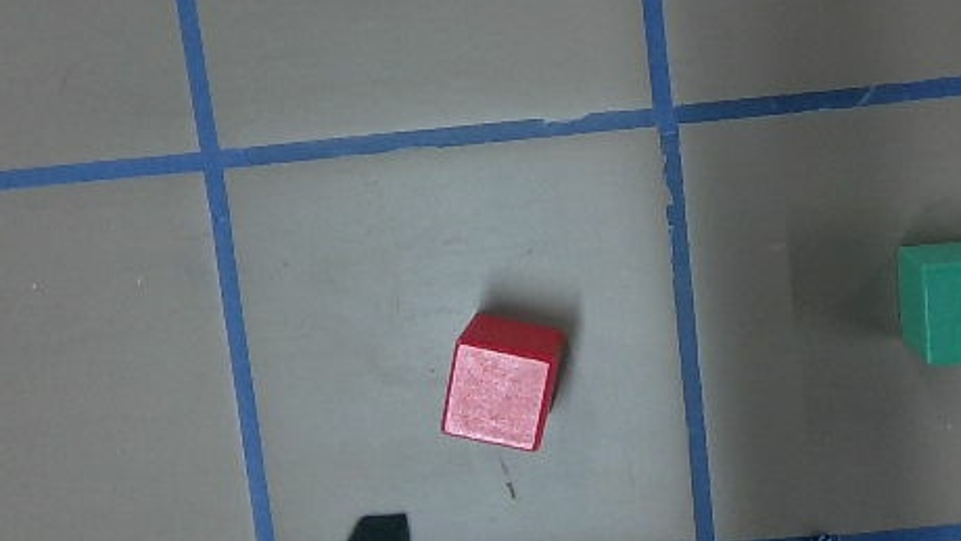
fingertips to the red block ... 31 centimetres
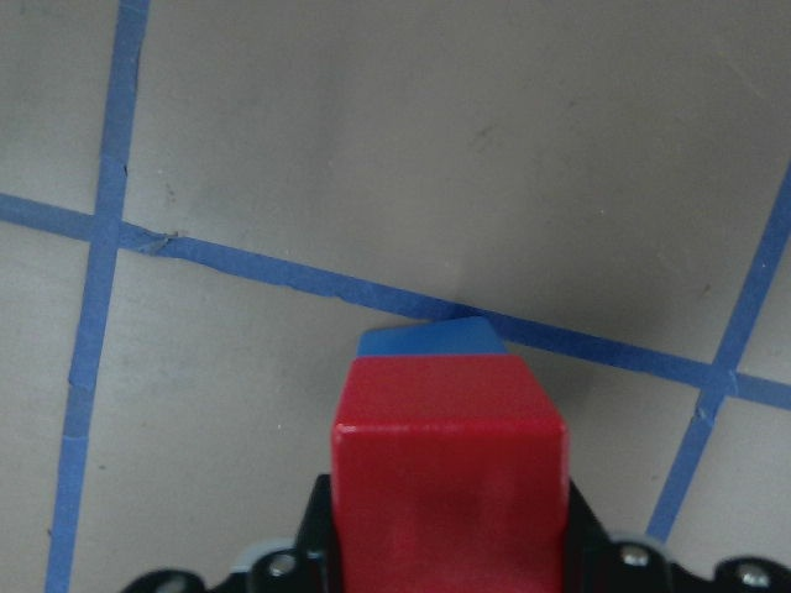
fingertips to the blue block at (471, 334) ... 6 centimetres
